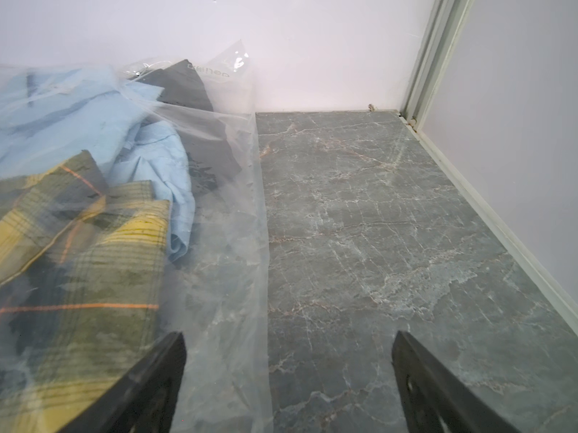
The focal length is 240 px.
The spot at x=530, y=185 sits 27.4 centimetres from the camera.
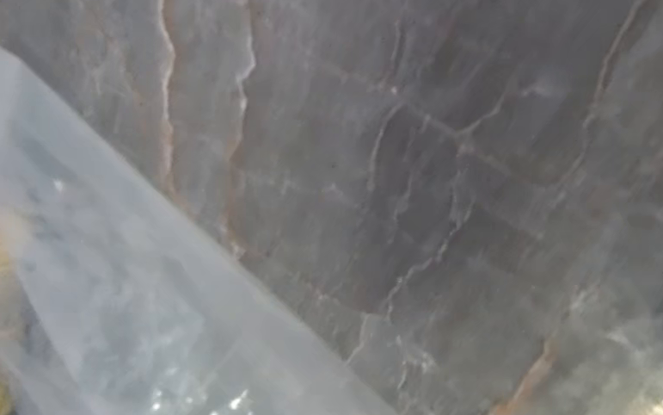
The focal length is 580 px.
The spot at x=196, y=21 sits 12.5 centimetres from the camera.
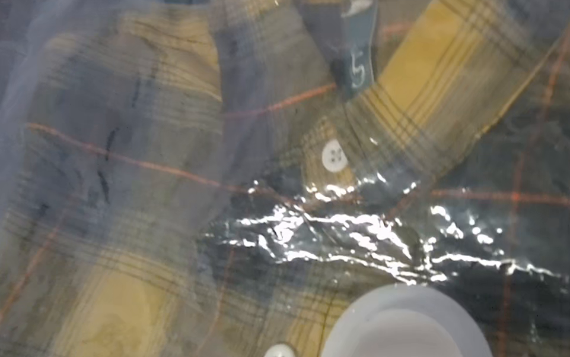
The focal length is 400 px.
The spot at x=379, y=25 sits 14.5 centimetres from the camera.
